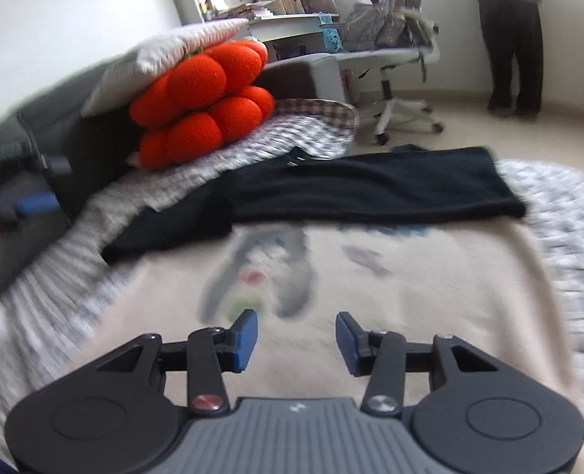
- Roughly how far is pixel (413, 127) from pixel (194, 19) in the actual scene? (in cm) No need to be exact. Say it as you would aloud.
- one hundred thirty-two centimetres
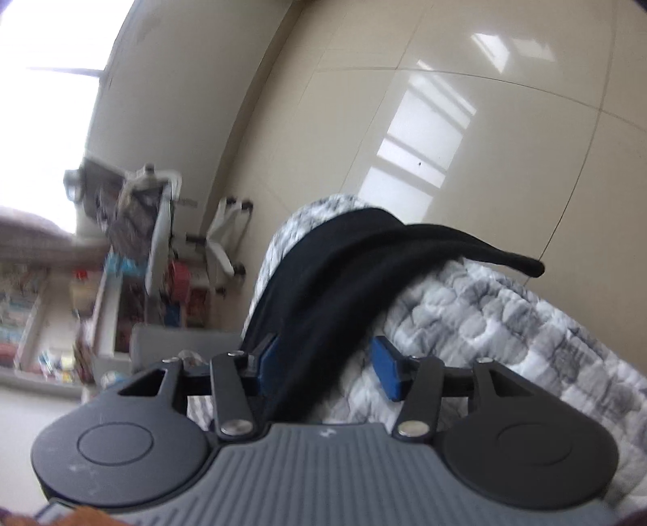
- Roughly how far is pixel (336, 128) from pixel (176, 331) in the actual scene? (in cm) No need to be exact. Say it as you would aloud.
- eighty-eight centimetres
